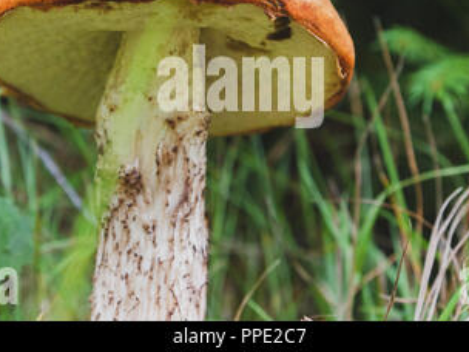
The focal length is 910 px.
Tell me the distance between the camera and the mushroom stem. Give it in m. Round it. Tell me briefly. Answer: Approximately 0.24 m.
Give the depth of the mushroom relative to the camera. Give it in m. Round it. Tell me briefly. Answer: Depth: 0.25 m.
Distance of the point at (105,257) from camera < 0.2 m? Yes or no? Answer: no
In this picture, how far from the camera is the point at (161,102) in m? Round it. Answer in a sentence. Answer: It's about 0.24 m away.
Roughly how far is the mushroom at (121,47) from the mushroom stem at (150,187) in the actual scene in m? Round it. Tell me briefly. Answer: ~0.04 m
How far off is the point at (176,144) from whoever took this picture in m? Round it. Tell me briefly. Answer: About 0.24 m from the camera.
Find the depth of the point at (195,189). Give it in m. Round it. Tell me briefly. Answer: Roughly 0.24 m.
